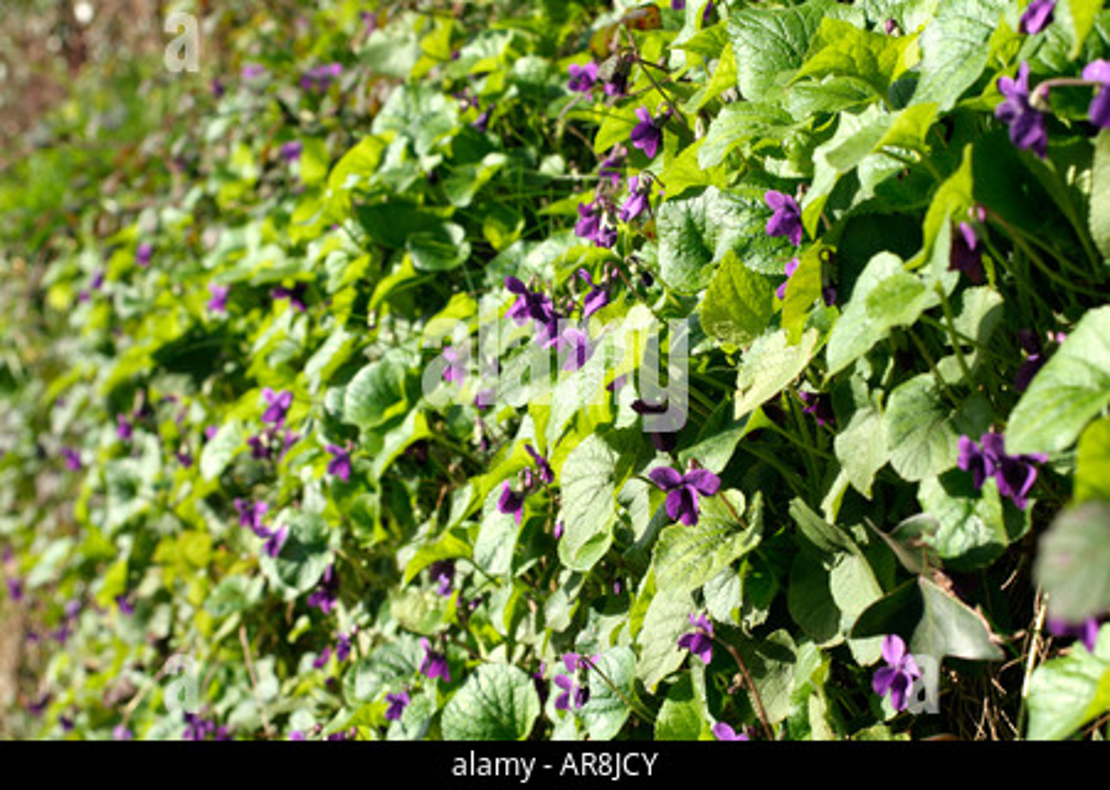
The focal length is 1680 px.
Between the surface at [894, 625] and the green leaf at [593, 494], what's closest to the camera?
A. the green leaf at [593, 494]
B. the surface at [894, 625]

B

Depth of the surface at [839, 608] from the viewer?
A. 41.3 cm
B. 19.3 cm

A

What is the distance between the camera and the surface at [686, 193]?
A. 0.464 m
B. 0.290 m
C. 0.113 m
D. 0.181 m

A

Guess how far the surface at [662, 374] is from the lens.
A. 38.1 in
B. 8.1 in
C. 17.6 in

C

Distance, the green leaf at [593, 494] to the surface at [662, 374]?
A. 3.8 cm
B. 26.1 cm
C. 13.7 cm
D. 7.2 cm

A

